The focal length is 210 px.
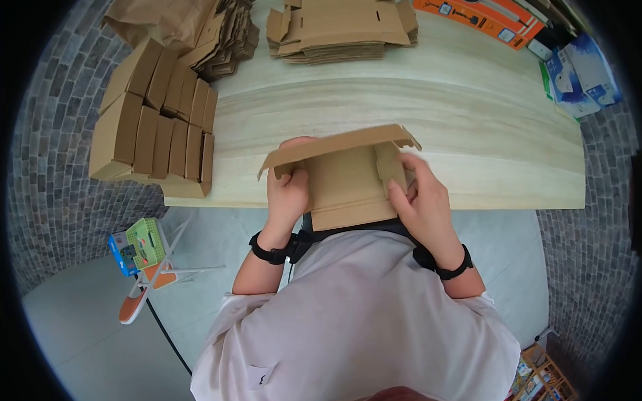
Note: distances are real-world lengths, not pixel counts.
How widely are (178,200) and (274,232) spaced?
11.63 inches

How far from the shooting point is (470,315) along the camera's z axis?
196mm

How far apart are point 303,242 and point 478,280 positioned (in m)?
0.35

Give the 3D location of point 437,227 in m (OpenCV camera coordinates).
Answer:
(0.163, 0.038, 0.260)

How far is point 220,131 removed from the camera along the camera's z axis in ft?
1.29

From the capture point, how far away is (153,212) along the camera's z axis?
1144mm

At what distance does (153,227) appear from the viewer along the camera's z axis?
2.722ft

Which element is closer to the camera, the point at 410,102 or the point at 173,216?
the point at 410,102

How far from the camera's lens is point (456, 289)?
28.7cm

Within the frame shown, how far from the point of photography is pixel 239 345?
0.18 m

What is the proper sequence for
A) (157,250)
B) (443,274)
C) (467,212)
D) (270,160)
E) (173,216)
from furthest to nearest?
(173,216)
(467,212)
(157,250)
(443,274)
(270,160)

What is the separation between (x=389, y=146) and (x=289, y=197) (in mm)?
163

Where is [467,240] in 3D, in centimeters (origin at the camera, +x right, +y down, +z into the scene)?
(88.0, 23.7, 101.7)

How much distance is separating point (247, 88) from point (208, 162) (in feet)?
0.57

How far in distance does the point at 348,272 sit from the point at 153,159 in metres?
0.34

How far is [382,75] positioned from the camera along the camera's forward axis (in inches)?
12.69

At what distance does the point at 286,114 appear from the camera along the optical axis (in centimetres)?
36.3

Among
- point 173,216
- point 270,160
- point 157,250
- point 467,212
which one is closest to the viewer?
point 270,160

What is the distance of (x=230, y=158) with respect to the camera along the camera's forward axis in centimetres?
39.1

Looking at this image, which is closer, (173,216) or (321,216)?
(321,216)

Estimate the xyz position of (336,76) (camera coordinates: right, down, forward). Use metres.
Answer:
(0.027, -0.230, 0.339)

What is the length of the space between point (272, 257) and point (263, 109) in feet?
0.91

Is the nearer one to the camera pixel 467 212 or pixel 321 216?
pixel 321 216
